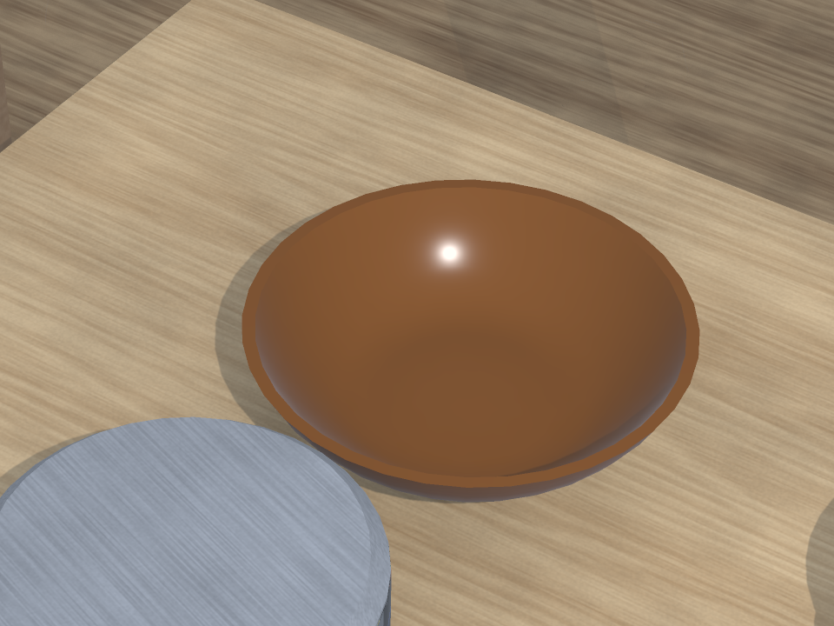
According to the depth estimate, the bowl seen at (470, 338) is 578mm from the camera.
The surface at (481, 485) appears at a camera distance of 510mm.
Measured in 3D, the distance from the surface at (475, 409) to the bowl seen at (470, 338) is 24mm.
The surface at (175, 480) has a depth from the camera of 499mm.
